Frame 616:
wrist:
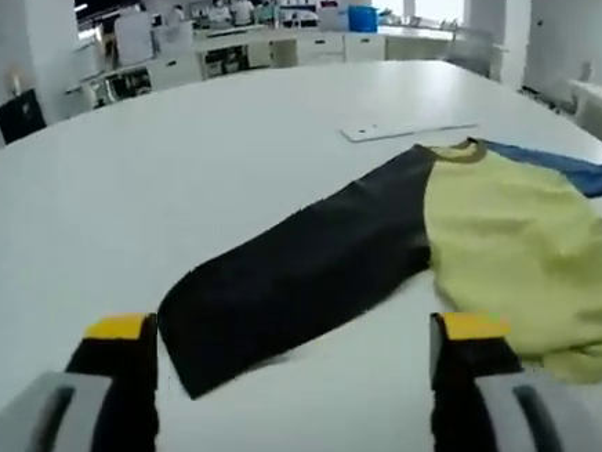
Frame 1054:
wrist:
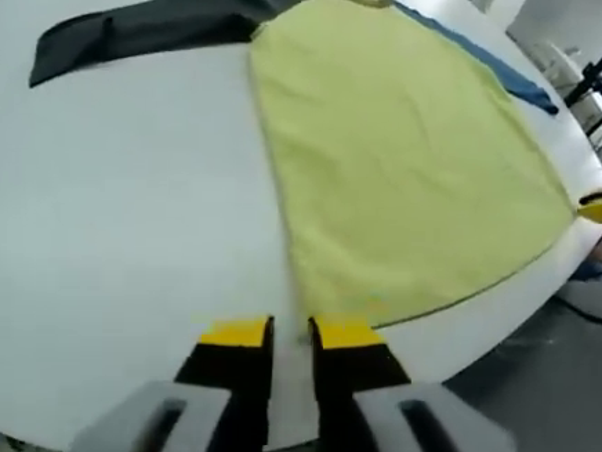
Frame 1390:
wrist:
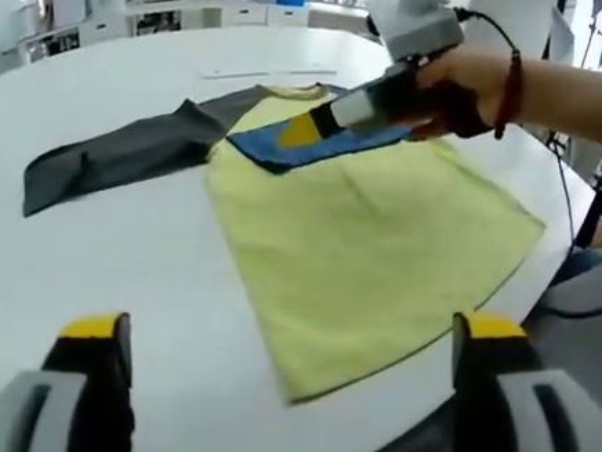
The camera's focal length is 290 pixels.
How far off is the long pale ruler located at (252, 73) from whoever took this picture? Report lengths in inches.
20.5

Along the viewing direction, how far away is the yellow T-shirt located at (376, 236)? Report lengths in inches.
10.0

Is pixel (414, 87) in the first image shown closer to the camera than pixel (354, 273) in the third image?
Nope

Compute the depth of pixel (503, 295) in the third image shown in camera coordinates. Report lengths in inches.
8.8

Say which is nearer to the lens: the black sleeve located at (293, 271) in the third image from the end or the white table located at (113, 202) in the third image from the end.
black sleeve

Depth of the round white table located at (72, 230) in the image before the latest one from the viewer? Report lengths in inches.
5.1

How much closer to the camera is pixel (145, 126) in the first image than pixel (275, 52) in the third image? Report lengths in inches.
3.8

